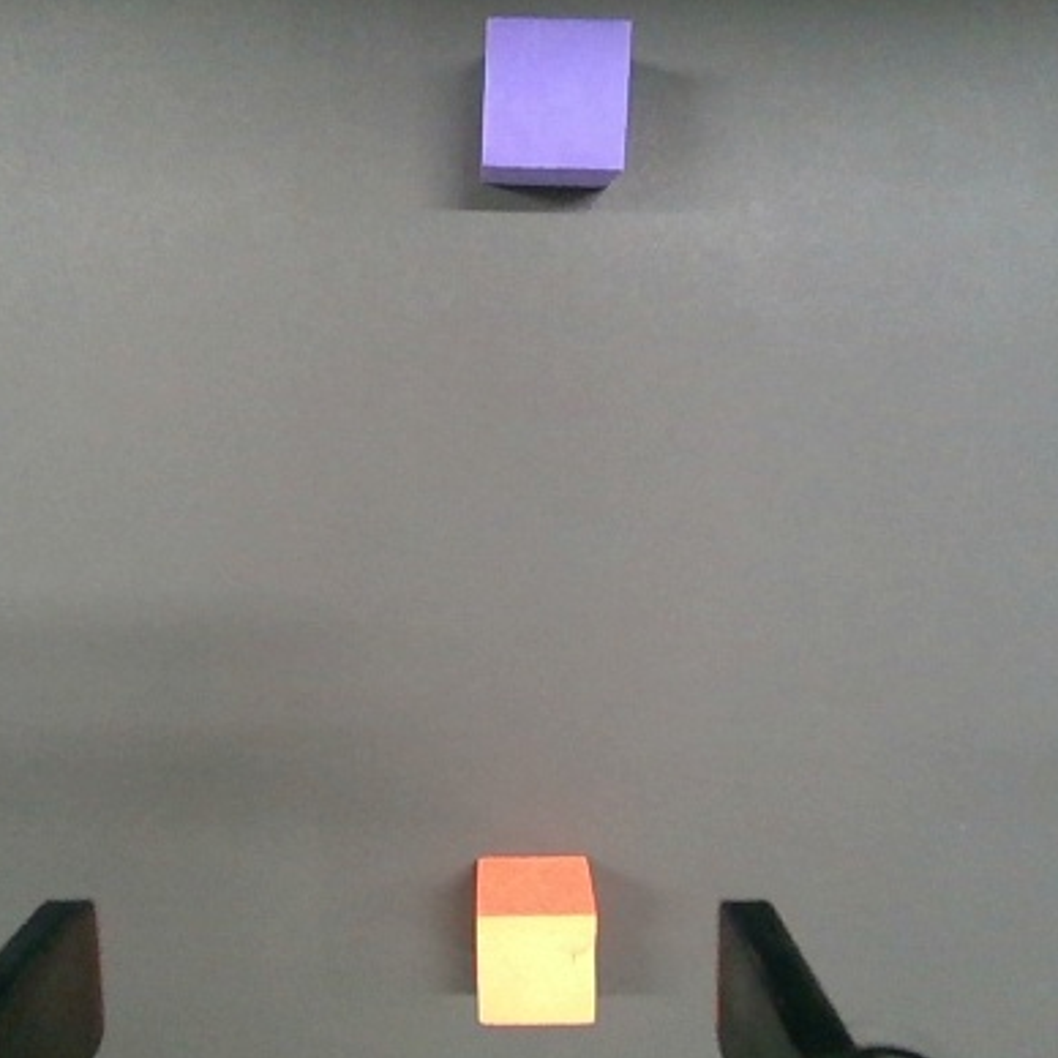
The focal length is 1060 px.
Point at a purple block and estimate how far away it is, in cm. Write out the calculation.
Pixel: (554, 72)
Edge pixels: (484, 99), (625, 104)
Apparent size = sqrt((625 - 484)^2 + (104 - 99)^2) = 141 px
Real size ≈ 6.1 cm
Distance from the camera = focal length * real size / apparent size = 1060 * 6.1 / 141 = 45.9 cm
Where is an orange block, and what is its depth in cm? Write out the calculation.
Pixel: (533, 901)
Edge pixels: (537, 857), (537, 1023)
Apparent size = 1023 - 857 = 166 px
Real size ≈ 8.4 cm
Distance from the camera = focal length * real size / apparent size = 1060 * 8.4 / 166 = 53.6 cm
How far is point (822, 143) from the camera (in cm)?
50.3
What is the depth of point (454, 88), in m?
0.502
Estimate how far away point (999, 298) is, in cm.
51.6
